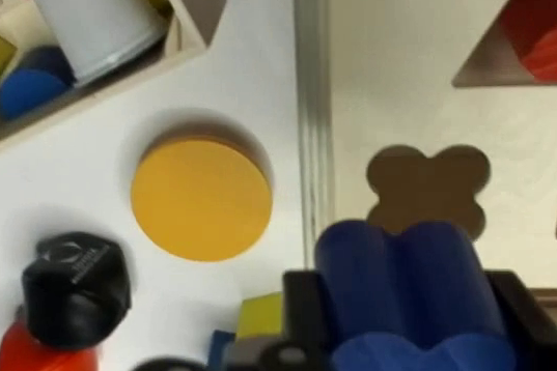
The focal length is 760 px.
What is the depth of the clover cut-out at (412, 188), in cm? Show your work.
Physical size ≈ 3.5 cm
Edges: (368, 186), (477, 193)
Apparent size = sqrt((477 - 368)^2 + (193 - 186)^2) = 109 px
Depth = focal length * physical size / apparent size = 760 * 3.5 / 109 = 24.4 cm
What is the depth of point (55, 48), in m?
0.36
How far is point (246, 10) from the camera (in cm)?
34.3
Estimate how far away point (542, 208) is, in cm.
24.5
